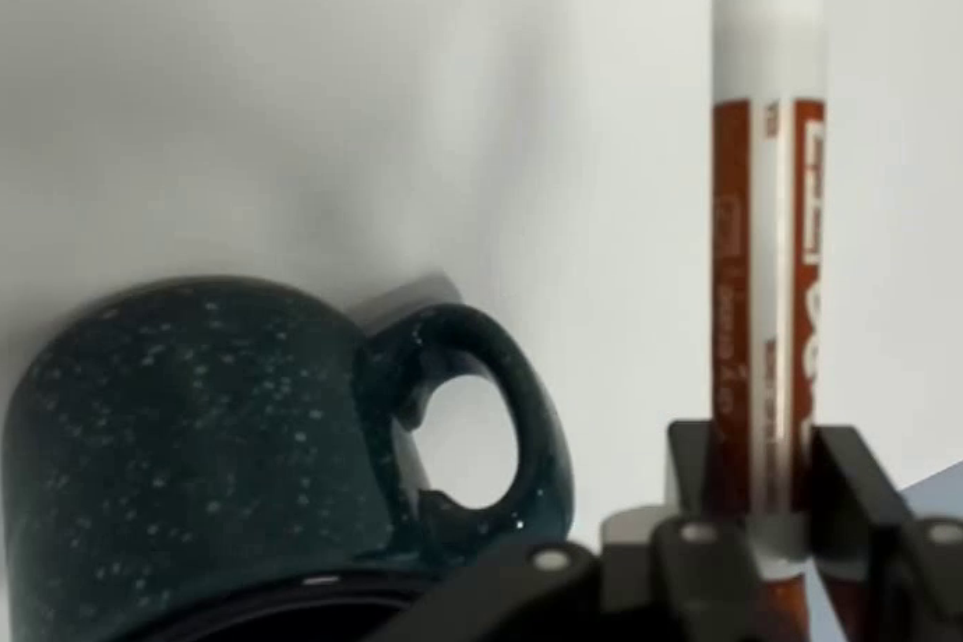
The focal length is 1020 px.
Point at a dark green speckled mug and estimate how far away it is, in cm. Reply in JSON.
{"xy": [228, 521], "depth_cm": 19.4}
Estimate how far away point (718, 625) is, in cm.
10.0
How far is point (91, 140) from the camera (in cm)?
20.8
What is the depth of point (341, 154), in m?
0.232
